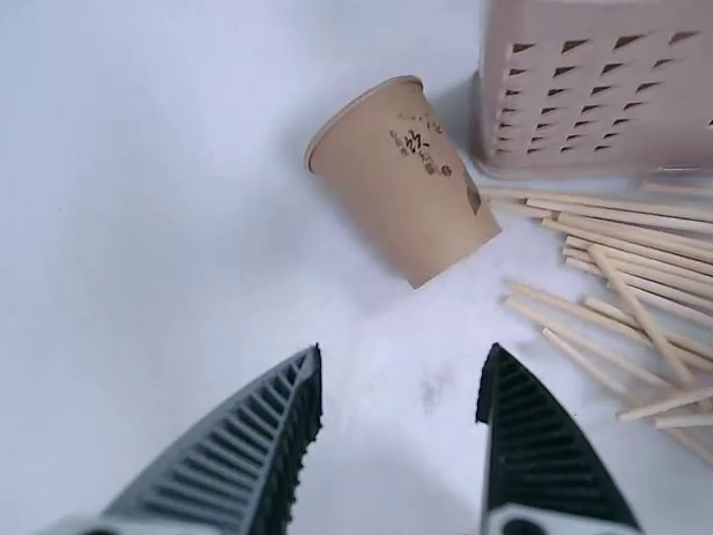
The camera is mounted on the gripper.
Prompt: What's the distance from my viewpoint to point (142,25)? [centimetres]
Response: 35 cm

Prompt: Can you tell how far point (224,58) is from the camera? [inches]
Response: 13 in

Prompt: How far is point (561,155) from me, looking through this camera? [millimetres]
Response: 251 mm

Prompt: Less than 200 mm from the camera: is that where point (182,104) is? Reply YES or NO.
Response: NO

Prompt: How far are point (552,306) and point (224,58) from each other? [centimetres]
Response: 25 cm

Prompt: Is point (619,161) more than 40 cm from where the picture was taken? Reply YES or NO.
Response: NO

